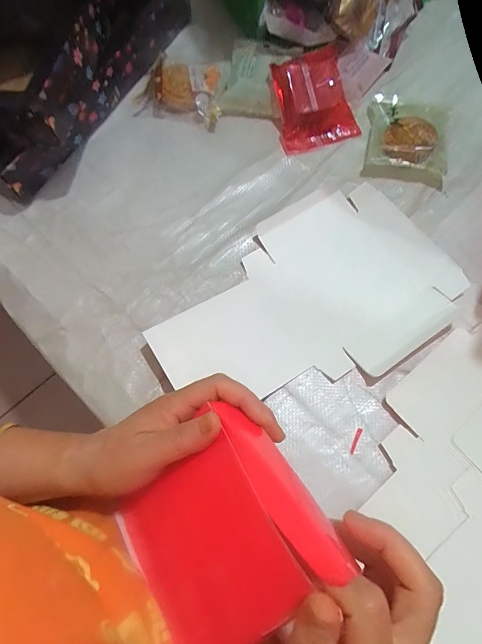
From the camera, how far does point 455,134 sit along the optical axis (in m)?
0.50

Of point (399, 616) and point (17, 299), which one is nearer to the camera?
point (399, 616)

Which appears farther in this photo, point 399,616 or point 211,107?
point 211,107

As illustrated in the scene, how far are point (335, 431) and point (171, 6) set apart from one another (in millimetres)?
612

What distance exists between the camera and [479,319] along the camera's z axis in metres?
0.42

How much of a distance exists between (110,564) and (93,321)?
0.856 ft

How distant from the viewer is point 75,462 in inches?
10.78

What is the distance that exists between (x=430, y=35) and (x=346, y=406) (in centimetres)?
56.8

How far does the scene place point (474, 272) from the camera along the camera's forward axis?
433 mm

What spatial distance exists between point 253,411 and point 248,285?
204 mm

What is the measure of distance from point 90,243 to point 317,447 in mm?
363

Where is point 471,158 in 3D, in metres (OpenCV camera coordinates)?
(0.301, -0.213, 0.495)

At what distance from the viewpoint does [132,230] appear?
0.49m

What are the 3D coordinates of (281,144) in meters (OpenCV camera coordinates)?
(0.054, -0.238, 0.510)

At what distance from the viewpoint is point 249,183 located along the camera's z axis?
0.50 metres

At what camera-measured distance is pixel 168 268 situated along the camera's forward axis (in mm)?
463

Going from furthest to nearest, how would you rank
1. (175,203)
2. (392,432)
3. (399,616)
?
1. (175,203)
2. (392,432)
3. (399,616)

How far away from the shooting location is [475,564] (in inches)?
13.15

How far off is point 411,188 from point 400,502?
0.36 metres

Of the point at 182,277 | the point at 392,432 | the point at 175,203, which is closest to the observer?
the point at 392,432

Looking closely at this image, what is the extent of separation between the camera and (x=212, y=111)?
20.78 inches

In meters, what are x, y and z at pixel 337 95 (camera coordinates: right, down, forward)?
(0.128, -0.299, 0.502)
